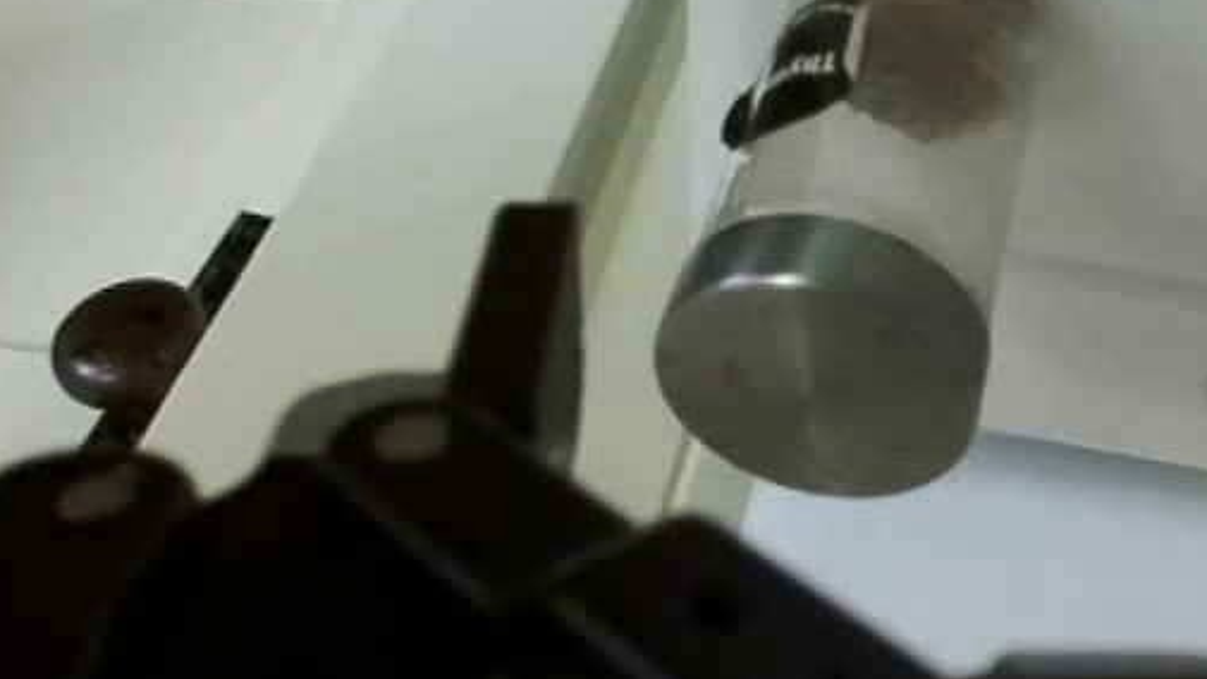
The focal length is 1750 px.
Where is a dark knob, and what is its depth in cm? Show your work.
Location: (132, 328)
Edge pixels: (84, 405), (160, 280)
Span in the image = sqrt((160 - 84)**2 + (405 - 280)**2) = 146 px
True span ~ 5.3 cm
Distance from the camera = focal length * true span / span in the image = 1750 * 5.3 / 146 = 63.5 cm
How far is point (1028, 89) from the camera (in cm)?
29.1
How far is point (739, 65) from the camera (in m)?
0.329
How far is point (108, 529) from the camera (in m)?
0.104
